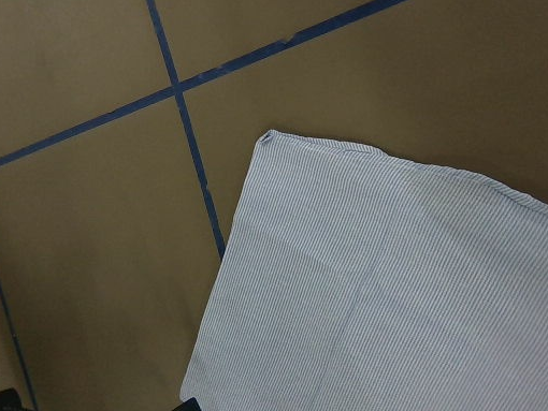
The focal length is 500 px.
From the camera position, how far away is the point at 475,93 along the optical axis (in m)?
0.364

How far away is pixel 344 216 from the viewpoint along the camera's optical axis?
0.423m

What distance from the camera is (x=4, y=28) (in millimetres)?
591

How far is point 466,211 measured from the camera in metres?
0.375

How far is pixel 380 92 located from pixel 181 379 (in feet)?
1.262

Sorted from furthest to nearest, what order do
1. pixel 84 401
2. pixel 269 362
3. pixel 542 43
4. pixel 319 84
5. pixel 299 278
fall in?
pixel 84 401, pixel 269 362, pixel 299 278, pixel 319 84, pixel 542 43

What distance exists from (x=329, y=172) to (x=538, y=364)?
0.703 ft

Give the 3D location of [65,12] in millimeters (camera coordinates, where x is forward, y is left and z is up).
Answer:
(539, 229, 212)

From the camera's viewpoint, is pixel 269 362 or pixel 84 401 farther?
pixel 84 401

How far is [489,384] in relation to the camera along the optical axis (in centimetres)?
38.9

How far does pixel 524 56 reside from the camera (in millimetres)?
344

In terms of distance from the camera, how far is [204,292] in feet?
1.727

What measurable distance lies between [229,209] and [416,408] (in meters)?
0.242

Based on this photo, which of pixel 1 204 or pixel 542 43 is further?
pixel 1 204

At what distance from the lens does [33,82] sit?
585 millimetres

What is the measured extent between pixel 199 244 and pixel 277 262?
9.7cm

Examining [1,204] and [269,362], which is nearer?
[269,362]

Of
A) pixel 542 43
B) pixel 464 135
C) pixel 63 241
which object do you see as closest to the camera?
pixel 542 43

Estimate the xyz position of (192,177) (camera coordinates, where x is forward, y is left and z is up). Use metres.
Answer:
(0.502, 0.082, 0.028)

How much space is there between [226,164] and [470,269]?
0.237 meters

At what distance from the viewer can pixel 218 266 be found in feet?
1.675

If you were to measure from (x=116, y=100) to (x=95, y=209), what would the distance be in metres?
0.133

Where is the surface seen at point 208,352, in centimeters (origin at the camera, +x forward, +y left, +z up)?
(52.4, 6.8, -15.3)
